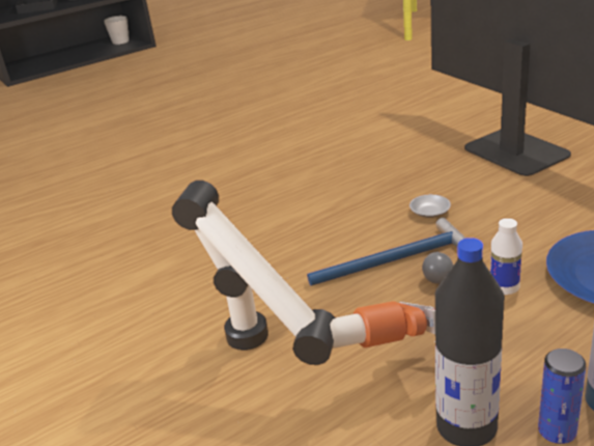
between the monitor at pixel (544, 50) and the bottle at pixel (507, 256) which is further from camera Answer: the monitor
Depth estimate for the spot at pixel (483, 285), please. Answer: 0.85 metres
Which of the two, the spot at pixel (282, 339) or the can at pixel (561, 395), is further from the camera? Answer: the spot at pixel (282, 339)
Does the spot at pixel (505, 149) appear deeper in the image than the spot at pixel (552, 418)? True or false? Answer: true
